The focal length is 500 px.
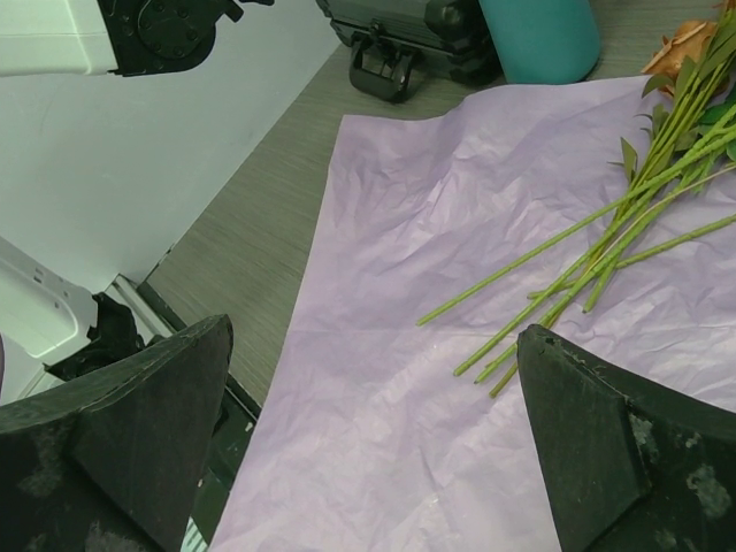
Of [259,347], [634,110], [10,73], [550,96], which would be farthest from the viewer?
[259,347]

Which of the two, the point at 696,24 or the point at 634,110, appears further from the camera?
the point at 634,110

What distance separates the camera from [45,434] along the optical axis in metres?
0.07

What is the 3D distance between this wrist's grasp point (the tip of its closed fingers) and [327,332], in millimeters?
362

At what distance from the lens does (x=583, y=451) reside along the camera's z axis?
0.330ft

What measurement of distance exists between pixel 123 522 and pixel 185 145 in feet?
2.60

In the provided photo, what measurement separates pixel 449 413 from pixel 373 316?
0.426 feet

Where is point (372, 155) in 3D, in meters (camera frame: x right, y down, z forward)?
(0.005, -0.141, 0.583)

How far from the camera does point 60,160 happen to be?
70.4 cm

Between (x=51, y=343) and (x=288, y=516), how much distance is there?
0.26 m

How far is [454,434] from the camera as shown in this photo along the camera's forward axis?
387 mm

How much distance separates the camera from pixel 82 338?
457 millimetres

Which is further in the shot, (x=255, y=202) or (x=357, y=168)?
(x=255, y=202)

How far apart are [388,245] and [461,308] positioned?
0.12 meters

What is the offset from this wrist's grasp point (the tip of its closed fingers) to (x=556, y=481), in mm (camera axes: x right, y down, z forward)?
(44, 32, -33)

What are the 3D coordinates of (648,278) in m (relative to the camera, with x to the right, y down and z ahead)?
(0.209, 0.002, 0.362)

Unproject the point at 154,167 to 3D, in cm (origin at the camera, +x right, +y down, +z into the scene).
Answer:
(-33.3, -17.0, 78.4)

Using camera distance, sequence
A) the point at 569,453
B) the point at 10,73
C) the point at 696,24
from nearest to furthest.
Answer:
1. the point at 569,453
2. the point at 10,73
3. the point at 696,24

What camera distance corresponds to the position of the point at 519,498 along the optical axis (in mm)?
339

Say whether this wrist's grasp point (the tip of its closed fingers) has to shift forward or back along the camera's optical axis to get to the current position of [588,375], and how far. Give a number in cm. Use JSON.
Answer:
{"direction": "back", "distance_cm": 5.0}

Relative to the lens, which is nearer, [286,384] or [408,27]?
[286,384]

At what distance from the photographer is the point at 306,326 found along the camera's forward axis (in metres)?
0.53

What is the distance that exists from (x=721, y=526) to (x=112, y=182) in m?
0.83

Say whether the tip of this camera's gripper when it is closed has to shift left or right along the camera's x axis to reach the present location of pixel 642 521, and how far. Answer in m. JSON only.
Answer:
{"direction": "right", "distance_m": 0.043}

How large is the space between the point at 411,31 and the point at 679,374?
46.6 centimetres

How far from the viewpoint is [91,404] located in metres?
0.08

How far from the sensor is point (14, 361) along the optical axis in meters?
0.75
